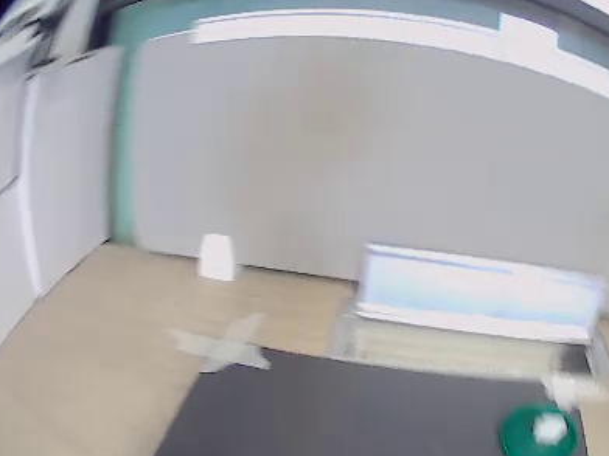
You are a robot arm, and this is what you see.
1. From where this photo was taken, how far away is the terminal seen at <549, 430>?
About 30.7 cm.
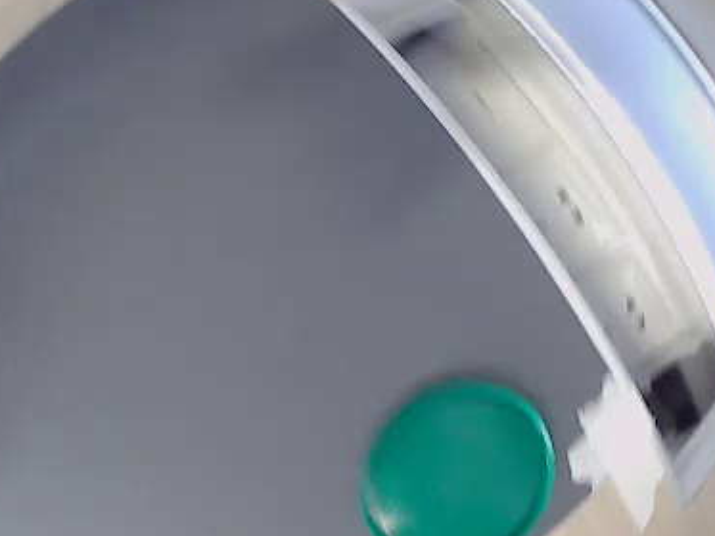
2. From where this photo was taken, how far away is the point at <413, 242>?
About 22.1 cm.
